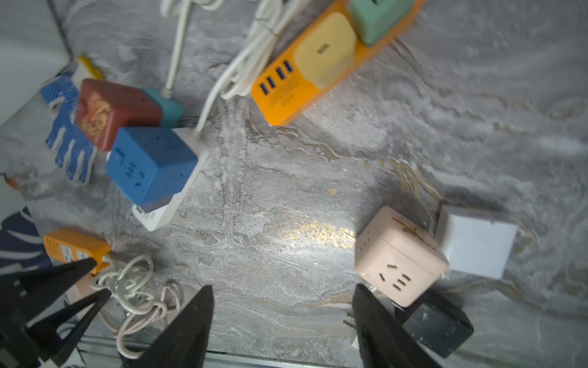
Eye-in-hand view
To bring the blue cube socket located at (152,162) within the gripper's grasp, should the gripper travel toward the camera image's left side? Answer: Yes.
If you kept only the pixel columns with index below width / 2, would the blue cube socket located at (152,162) still be visible? Answer: Yes.
Should the camera swing right or left to carry the cream cube socket located at (401,262) away from the centre of the view? Answer: Left.
If you pan a magnifier upward starting at the photo's bottom edge, which of the cream cube socket located at (401,262) or the orange power strip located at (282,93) does it pass over first? Answer: The cream cube socket.
Suppose the orange power strip was accidentally set down in the cream cube socket located at (401,262)'s spot. To return it, should it go left or right in this view? Answer: Left.
